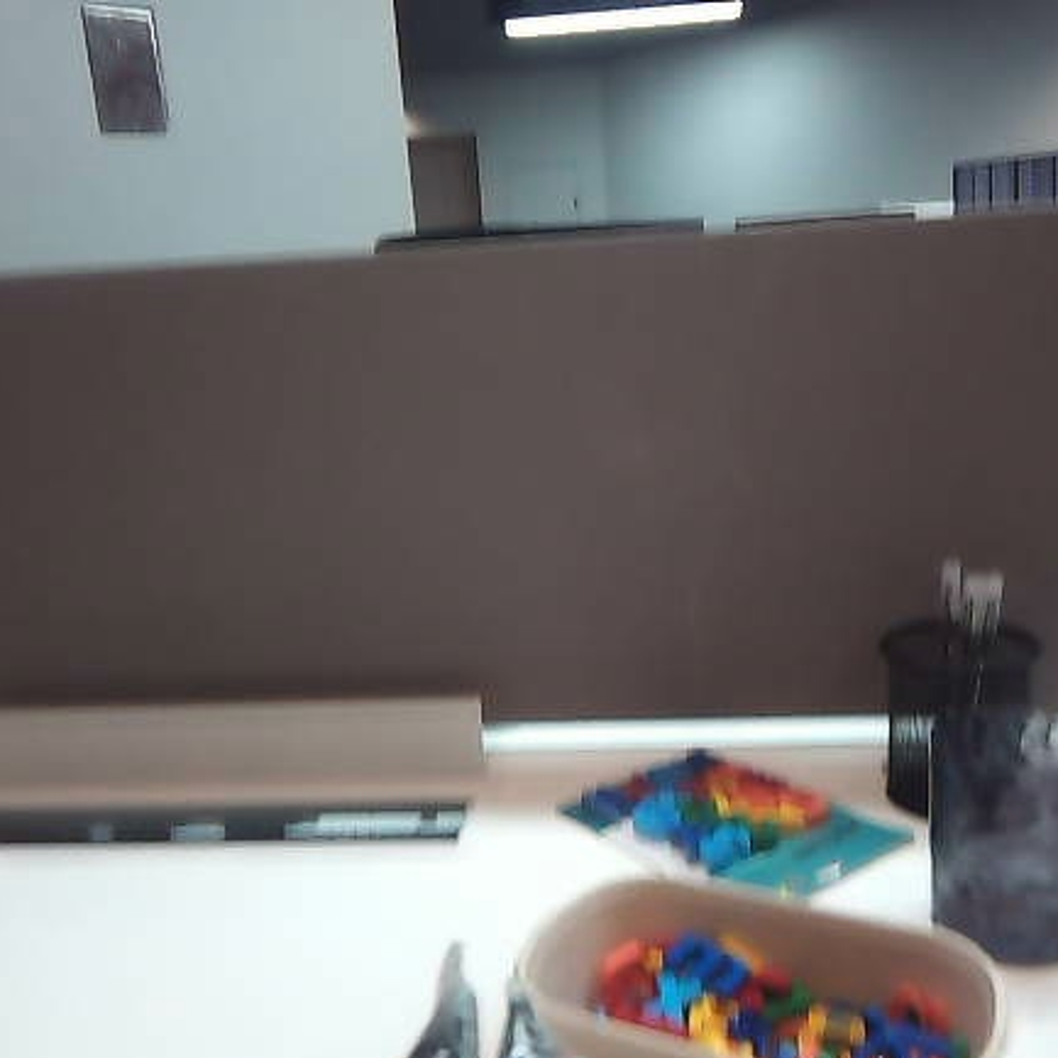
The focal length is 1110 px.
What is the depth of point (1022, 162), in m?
3.92
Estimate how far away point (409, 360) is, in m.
0.71
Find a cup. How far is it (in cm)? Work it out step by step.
Position in the image: (1012, 770)
Opposite edges: (1044, 717), (1044, 961)
Span in pixels = 961 − 717 = 244 px
Real span ≈ 11.4 cm
Depth = focal length × real span / span in pixels = 1110 × 11.4 / 244 = 51.9 cm
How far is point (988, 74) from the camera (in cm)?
486.7
